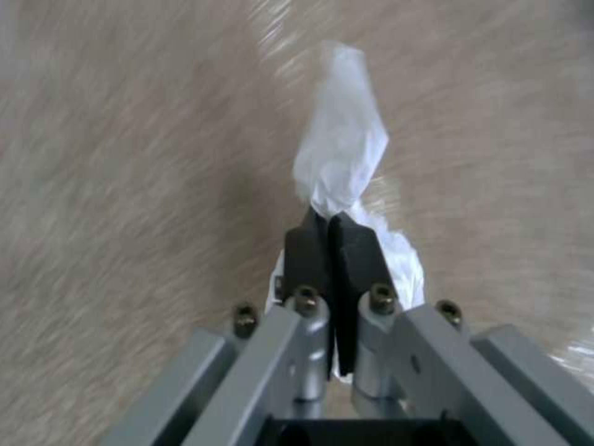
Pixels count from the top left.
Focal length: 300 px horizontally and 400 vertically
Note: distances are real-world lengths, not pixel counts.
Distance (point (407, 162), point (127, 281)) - 160 millimeters
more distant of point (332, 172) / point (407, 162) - point (407, 162)
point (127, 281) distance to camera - 153 millimeters
